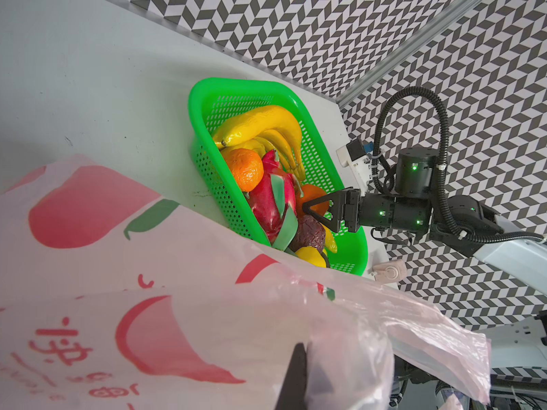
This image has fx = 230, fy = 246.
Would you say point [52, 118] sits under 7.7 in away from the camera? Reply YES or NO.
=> NO
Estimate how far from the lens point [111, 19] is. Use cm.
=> Somewhere near 40.1 cm.
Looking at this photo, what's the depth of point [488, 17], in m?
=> 0.565 m.
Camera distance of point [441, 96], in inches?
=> That's 25.5 in.
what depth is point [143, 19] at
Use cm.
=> Roughly 43.9 cm.
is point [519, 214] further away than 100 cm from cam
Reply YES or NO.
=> NO
